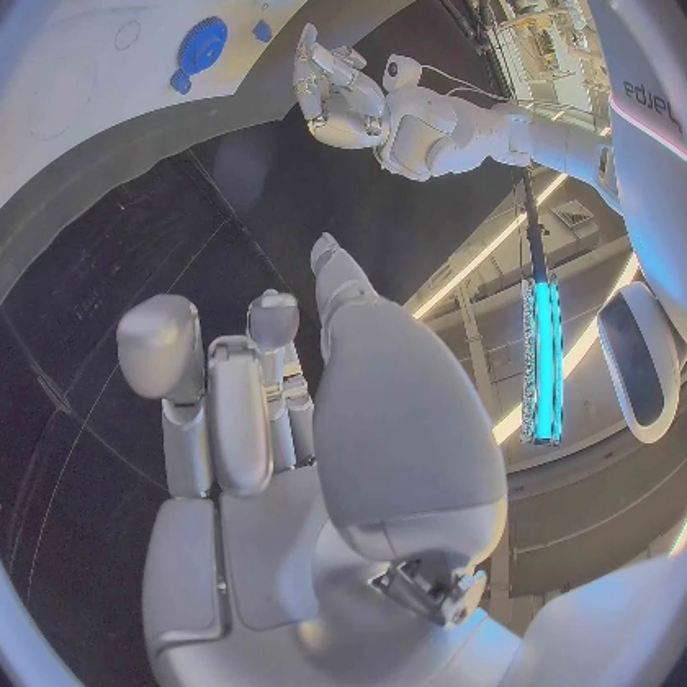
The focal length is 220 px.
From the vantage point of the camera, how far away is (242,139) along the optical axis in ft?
2.074

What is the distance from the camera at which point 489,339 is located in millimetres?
2412

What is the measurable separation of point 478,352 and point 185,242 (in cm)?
265.7

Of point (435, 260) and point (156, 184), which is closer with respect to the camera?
point (156, 184)

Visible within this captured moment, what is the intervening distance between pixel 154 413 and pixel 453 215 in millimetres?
1670

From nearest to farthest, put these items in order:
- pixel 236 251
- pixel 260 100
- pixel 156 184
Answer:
1. pixel 260 100
2. pixel 156 184
3. pixel 236 251

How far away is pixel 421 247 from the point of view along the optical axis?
49.53 inches

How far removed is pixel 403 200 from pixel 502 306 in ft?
7.209

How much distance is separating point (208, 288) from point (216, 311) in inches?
3.05

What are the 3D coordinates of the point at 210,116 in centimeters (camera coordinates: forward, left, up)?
(26.2, 23.1, 31.8)

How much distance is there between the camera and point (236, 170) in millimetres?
683

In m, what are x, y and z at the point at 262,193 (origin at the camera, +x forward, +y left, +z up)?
(0.771, 0.324, 0.482)

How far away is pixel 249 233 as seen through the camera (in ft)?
2.662

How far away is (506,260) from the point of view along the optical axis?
279.8 centimetres

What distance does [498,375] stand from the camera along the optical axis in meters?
2.334

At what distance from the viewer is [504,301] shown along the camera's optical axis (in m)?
2.387

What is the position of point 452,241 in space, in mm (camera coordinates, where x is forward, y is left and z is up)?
(1286, -716, 528)

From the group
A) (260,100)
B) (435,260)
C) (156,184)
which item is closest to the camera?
(260,100)

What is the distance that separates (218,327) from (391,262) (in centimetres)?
97.7

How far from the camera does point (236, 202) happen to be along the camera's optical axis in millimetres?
744

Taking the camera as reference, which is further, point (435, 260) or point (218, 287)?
point (435, 260)

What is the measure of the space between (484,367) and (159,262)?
2750 mm
